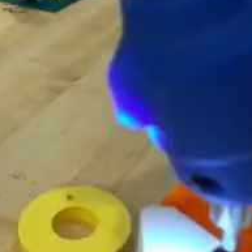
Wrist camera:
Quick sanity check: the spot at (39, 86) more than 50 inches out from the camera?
no

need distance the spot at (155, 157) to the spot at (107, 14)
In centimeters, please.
38.8 centimeters

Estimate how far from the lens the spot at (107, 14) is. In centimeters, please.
79.1 centimeters

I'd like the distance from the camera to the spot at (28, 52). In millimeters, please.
666 millimeters

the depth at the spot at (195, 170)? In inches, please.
4.6 inches

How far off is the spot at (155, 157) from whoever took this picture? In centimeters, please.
47.2 centimeters

